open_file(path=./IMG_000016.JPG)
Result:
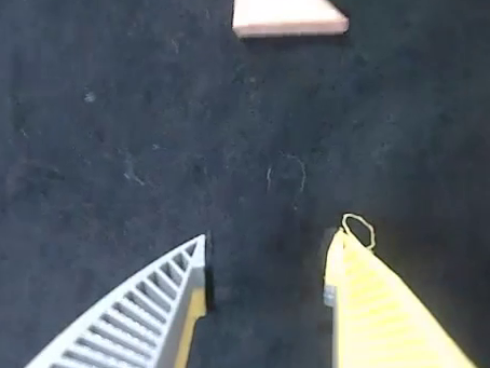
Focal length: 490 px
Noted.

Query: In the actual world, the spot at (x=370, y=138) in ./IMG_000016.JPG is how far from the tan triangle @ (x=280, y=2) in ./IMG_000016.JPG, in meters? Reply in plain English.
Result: The segment joining the spot at (x=370, y=138) in ./IMG_000016.JPG and the tan triangle @ (x=280, y=2) in ./IMG_000016.JPG has a length of 0.050 m.
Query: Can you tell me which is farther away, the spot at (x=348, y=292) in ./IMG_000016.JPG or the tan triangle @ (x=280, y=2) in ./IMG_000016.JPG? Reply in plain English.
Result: Depth comparison of the spot at (x=348, y=292) in ./IMG_000016.JPG and the tan triangle @ (x=280, y=2) in ./IMG_000016.JPG: the farther is the tan triangle @ (x=280, y=2) in ./IMG_000016.JPG.
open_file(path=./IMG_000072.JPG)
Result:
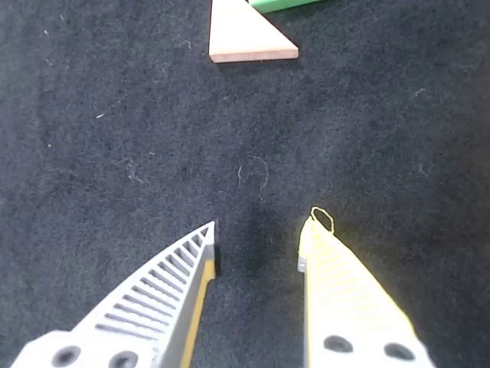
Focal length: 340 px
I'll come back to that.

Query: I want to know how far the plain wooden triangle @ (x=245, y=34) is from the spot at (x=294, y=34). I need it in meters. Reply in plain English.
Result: Going straight from the plain wooden triangle @ (x=245, y=34) to the spot at (x=294, y=34) covers 0.021 m.
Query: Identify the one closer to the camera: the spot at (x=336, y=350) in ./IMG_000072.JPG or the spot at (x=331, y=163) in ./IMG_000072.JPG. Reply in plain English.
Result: Looking at the spot at (x=336, y=350) in ./IMG_000072.JPG and the spot at (x=331, y=163) in ./IMG_000072.JPG, the camera sits closer to the spot at (x=336, y=350) in ./IMG_000072.JPG.
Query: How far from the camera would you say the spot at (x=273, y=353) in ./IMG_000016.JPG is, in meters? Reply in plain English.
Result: In camera coordinates, the spot at (x=273, y=353) in ./IMG_000016.JPG has a depth of 0.142 m.
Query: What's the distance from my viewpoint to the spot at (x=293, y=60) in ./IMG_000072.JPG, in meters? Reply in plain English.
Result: From the lens, the spot at (x=293, y=60) in ./IMG_000072.JPG is about 0.145 m away.
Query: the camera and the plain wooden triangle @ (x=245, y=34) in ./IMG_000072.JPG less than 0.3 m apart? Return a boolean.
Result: true
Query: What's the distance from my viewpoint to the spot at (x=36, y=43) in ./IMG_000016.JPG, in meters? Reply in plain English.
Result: From where the picture was taken, the spot at (x=36, y=43) in ./IMG_000016.JPG is about 0.171 m away.
